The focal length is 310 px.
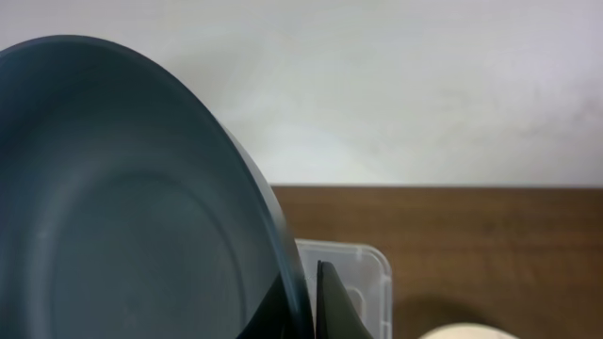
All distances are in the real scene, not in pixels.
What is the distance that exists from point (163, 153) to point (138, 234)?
41mm

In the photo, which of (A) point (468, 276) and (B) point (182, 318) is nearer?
(B) point (182, 318)

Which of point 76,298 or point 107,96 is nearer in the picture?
point 107,96

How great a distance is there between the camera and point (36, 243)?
15.8 centimetres

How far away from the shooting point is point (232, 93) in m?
0.364

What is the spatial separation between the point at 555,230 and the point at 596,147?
0.406 ft

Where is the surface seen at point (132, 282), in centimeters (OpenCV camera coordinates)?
(-7.9, 5.4, 14.3)

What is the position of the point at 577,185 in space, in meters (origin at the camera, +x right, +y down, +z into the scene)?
(0.427, 0.026, 0.464)

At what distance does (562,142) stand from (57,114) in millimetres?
518

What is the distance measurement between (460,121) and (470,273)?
210 millimetres

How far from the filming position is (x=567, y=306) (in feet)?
1.254

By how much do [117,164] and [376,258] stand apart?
0.859 ft

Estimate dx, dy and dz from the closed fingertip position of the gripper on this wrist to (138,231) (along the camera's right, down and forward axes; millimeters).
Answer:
(-75, -5, 47)

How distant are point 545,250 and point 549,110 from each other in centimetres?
20.1

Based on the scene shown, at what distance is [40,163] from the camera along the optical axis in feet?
0.492

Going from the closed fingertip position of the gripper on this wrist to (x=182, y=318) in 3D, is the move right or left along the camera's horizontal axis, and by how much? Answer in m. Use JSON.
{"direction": "left", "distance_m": 0.051}

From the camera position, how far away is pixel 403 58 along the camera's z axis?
1.007ft

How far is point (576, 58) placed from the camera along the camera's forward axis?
29.2 cm

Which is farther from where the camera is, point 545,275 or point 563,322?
point 545,275

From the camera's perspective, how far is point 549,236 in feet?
1.407

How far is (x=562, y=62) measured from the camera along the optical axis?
29.6 centimetres

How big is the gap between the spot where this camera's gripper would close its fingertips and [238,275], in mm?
38

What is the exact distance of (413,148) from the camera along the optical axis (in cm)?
42.5

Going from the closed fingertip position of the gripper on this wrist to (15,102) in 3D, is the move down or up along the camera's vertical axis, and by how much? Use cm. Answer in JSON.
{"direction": "up", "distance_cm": 6.5}

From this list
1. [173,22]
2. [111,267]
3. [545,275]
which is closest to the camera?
[111,267]

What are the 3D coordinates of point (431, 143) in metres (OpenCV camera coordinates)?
(0.181, -0.033, 0.413)

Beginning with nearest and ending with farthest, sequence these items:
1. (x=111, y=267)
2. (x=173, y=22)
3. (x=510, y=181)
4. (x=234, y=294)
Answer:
(x=234, y=294) < (x=111, y=267) < (x=173, y=22) < (x=510, y=181)
